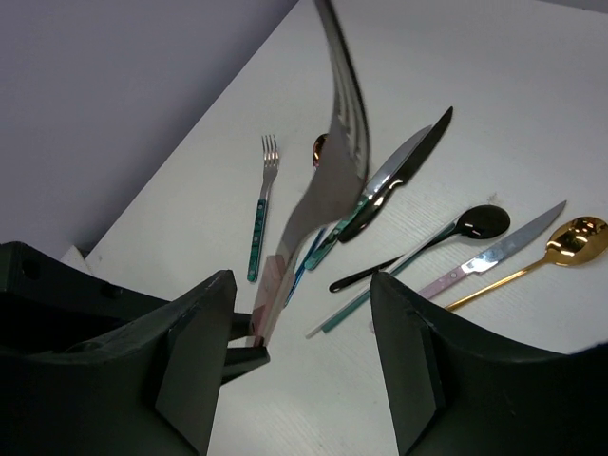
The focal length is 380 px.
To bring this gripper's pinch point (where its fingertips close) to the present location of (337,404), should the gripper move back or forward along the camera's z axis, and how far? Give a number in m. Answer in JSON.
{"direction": "forward", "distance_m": 0.243}

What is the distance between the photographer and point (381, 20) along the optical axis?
0.560m

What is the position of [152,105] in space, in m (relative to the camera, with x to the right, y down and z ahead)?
(-0.251, -0.204, 0.629)

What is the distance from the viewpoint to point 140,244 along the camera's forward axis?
603 mm

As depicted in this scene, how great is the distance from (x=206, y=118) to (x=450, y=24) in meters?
0.403

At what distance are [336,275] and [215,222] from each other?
0.687 ft

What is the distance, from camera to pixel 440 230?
408 millimetres

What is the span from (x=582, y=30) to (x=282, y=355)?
51.1 centimetres

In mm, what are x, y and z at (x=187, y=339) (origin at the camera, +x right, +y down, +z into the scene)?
(-28, 28, 91)

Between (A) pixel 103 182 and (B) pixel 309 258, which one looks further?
(A) pixel 103 182

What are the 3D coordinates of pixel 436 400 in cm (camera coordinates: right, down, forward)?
(2.6, 3.4, 7.2)

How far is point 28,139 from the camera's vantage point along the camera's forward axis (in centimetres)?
53.8

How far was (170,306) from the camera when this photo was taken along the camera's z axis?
10.3 centimetres

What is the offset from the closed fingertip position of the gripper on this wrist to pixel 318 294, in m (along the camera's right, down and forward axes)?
(0.021, 0.060, 0.296)

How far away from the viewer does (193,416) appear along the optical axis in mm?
96

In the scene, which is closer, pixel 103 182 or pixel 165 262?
pixel 165 262

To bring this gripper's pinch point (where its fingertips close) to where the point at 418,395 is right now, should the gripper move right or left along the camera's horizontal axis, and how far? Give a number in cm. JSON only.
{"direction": "right", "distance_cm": 2.7}

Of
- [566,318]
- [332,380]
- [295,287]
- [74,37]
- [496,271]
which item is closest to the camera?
[566,318]

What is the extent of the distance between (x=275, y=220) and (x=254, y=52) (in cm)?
37.3

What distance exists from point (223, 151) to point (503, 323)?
453mm

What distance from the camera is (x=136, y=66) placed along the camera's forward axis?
1.897 ft

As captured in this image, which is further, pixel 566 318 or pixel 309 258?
pixel 309 258

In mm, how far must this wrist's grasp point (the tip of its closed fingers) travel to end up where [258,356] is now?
65

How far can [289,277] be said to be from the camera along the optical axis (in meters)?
0.167

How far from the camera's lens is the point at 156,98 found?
0.627 meters

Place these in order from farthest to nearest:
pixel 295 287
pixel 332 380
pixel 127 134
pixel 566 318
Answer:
pixel 127 134
pixel 295 287
pixel 332 380
pixel 566 318

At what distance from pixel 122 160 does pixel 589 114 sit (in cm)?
66.7
